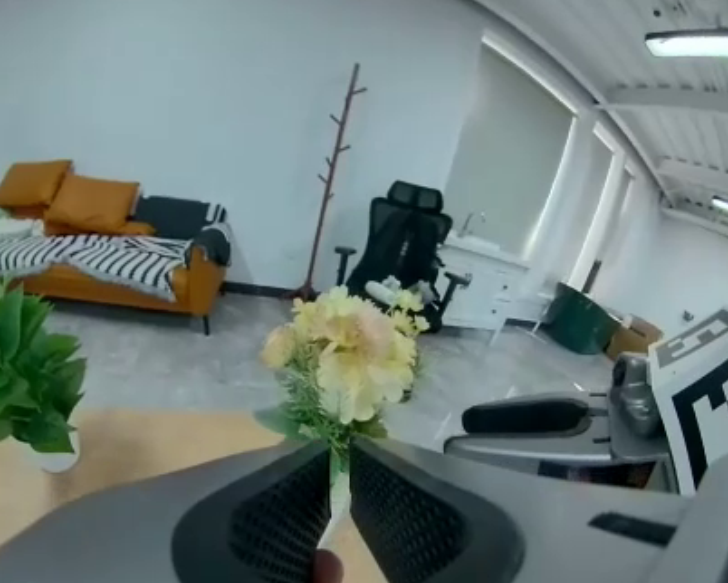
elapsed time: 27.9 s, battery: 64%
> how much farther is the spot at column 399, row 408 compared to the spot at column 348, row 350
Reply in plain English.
Compared with the spot at column 348, row 350, the spot at column 399, row 408 is farther from the lens by 1.07 m.
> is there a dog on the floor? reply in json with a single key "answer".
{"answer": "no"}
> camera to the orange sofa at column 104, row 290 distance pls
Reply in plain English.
Judging by eye, the orange sofa at column 104, row 290 is 1.00 m from the camera.
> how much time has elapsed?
27.9 s
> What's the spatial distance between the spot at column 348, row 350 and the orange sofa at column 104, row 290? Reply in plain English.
Measured in 3D, the distance from the spot at column 348, row 350 to the orange sofa at column 104, row 290 is 1.49 m.
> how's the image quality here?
it's a bit soft and low-res with strong wide-angle distortion, but the room is brightly lit.
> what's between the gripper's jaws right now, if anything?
the jaws are closed around or right up against the white base of a bunch of pale yellow flowers.
